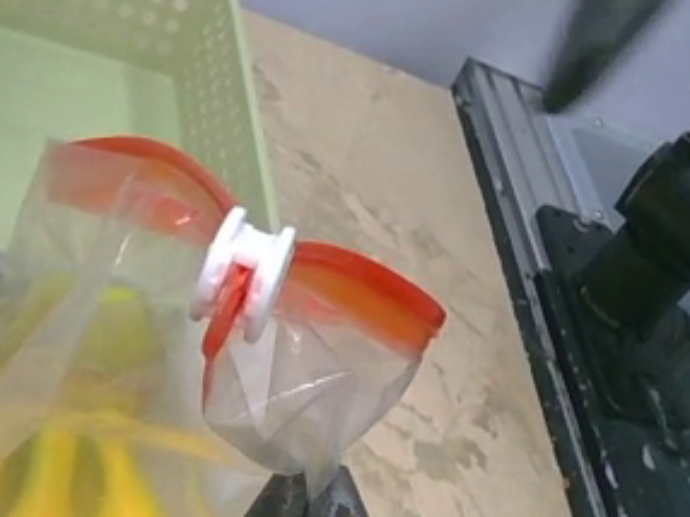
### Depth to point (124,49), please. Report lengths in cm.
60.5 centimetres

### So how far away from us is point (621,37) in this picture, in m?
0.122 metres

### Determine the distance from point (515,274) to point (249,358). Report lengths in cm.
53.3 centimetres

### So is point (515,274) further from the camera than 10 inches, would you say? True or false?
true

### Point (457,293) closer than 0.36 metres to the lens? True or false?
false

